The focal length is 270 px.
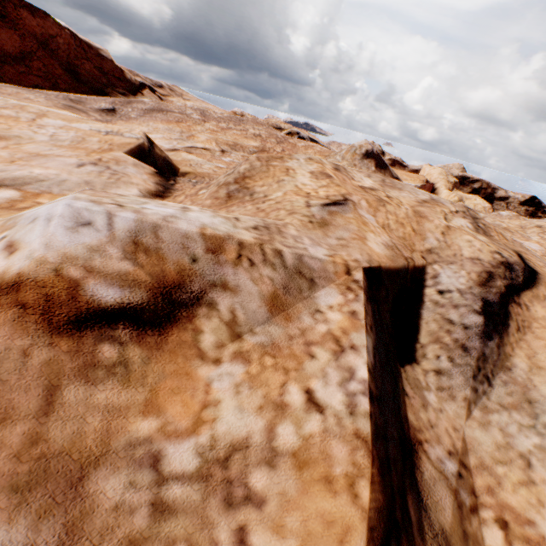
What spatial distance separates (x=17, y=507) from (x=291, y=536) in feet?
6.11

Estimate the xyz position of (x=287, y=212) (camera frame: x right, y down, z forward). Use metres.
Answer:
(0.27, -1.16, 5.28)

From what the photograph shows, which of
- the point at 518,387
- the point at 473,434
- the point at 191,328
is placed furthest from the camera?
the point at 518,387

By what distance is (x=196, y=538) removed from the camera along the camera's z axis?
6.50 ft

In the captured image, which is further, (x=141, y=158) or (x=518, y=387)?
(x=141, y=158)

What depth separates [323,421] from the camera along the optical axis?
2.48 m

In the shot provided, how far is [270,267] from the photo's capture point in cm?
369

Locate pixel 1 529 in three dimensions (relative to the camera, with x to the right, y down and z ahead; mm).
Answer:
(-1725, 1628, 1733)

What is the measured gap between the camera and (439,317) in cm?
500

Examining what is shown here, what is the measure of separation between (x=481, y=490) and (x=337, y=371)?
8.60ft

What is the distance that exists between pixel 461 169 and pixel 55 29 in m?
66.1

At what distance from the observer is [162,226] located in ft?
11.2

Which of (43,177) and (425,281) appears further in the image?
(43,177)

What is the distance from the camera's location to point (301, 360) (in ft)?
9.71

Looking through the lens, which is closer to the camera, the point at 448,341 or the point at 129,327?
the point at 129,327

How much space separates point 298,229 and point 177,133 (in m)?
16.8

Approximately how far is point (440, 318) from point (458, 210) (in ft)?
13.1

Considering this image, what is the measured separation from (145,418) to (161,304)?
1132 mm

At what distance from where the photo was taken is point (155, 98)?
116 ft

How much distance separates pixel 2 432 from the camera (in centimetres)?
199

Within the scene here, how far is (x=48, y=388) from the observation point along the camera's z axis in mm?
2232

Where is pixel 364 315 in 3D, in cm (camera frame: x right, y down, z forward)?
(117, 54, 348)

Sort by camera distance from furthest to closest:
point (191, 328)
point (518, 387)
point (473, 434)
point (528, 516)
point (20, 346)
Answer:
1. point (518, 387)
2. point (473, 434)
3. point (528, 516)
4. point (191, 328)
5. point (20, 346)
